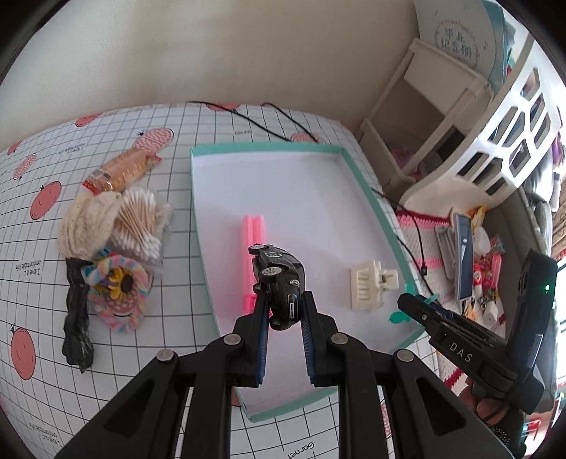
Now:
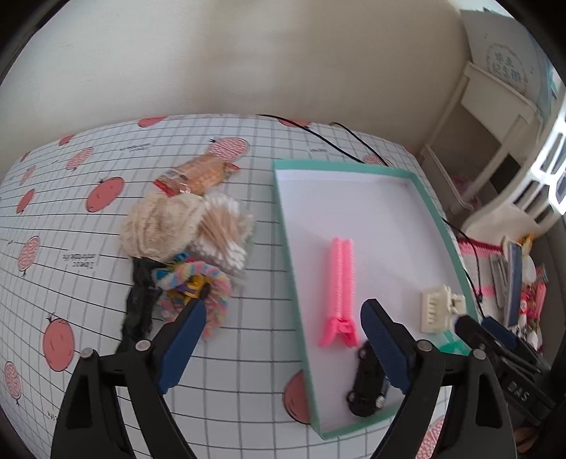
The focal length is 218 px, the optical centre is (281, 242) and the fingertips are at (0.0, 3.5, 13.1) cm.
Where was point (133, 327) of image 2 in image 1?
[72, 324]
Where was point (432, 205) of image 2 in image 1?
[363, 179]
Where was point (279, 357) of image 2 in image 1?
[201, 341]
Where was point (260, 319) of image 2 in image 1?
[181, 305]
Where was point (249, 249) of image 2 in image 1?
[166, 238]
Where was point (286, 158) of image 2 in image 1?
[208, 143]
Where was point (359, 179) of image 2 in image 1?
[283, 157]
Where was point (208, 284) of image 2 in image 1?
[129, 276]
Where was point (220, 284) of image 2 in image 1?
[136, 274]
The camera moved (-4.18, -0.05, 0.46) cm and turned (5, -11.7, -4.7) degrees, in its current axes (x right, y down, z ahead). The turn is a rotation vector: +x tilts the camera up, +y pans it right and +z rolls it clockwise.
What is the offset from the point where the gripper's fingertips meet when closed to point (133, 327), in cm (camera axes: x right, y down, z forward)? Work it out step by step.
Same point in image 1: (72, 324)
Lens distortion: too large to triangulate
Depth by eye ≈ 13.0 cm
Right of the camera ≈ -11.4 cm
Down from the camera ≈ 6.5 cm
From the fingertips = (right, down, depth) − fingertips = (-11.4, 6.5, 13.0) − (0.0, 3.5, 13.1) = (-11.4, 3.0, -0.1) cm
If I closed now, would that point be between the fingertips? no
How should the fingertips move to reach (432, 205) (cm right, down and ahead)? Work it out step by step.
Same point in image 1: (363, 179)
Lens distortion: too large to triangulate
Depth by eye ≈ 25.8 cm
Right of the camera ≈ 22.0 cm
Down from the camera ≈ -5.4 cm
From the fingertips = (right, down, depth) − fingertips = (22.0, -5.4, 25.8) − (0.0, 3.5, 13.1) = (22.0, -8.9, 12.7) cm
If I closed now, would that point be between the fingertips? no
